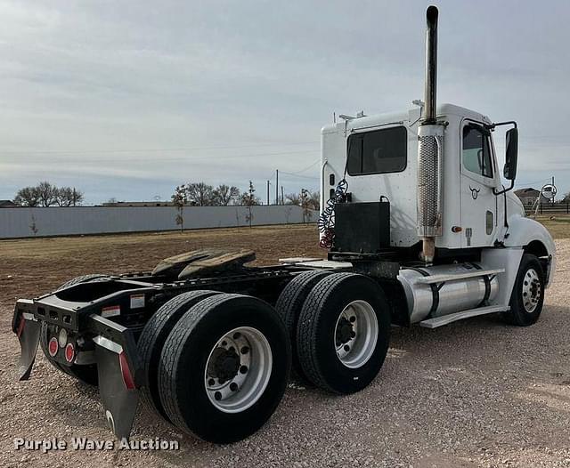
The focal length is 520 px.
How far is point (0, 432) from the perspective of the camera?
400 cm

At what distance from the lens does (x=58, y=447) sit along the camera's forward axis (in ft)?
12.4

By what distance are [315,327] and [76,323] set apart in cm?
197

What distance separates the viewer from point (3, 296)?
10641 millimetres

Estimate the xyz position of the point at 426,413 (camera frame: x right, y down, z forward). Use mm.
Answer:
(1178, 1497, 4352)

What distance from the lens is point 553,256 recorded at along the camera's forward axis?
8.27 metres

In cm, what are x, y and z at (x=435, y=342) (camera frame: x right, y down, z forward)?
(192, 139, 666)

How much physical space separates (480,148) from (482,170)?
30 centimetres

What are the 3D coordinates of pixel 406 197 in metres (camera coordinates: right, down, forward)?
(1.55, -0.47, 6.67)

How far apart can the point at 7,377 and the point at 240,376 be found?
2746 mm

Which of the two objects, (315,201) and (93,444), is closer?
(93,444)

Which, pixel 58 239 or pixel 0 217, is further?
pixel 0 217

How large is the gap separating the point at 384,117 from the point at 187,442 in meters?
4.78

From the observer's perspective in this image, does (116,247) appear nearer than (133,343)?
No

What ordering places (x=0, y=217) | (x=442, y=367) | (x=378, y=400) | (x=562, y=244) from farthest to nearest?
(x=0, y=217), (x=562, y=244), (x=442, y=367), (x=378, y=400)

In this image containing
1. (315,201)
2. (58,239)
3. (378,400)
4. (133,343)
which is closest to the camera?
(133,343)

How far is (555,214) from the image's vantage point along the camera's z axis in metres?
58.9

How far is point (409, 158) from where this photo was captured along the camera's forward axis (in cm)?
663

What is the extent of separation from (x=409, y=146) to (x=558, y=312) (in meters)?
4.19

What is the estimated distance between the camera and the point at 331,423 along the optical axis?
13.6 ft

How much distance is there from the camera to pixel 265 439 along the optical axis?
12.7 ft

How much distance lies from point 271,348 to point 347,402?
1026 millimetres

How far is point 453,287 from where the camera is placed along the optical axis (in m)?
6.50
